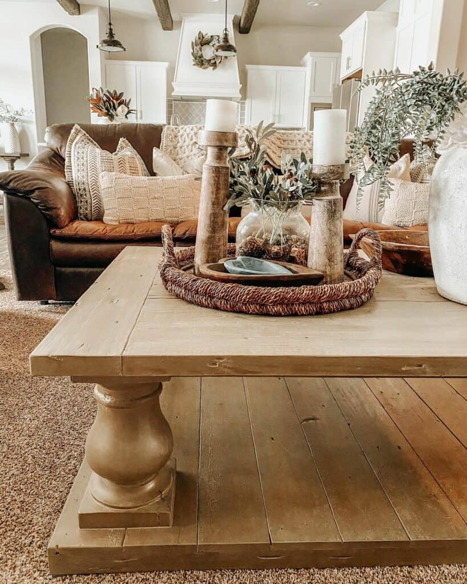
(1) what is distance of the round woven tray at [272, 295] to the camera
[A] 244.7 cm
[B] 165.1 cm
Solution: [B]
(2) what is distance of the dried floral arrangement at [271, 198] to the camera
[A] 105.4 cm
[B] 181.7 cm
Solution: [B]
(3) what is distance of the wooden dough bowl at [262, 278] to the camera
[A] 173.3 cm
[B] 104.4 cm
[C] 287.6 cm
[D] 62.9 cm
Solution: [A]
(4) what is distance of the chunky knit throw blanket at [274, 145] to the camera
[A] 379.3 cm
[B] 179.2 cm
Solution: [A]
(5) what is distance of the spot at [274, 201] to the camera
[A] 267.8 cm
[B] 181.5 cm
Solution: [B]
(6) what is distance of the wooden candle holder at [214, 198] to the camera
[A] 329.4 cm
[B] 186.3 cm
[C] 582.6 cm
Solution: [B]
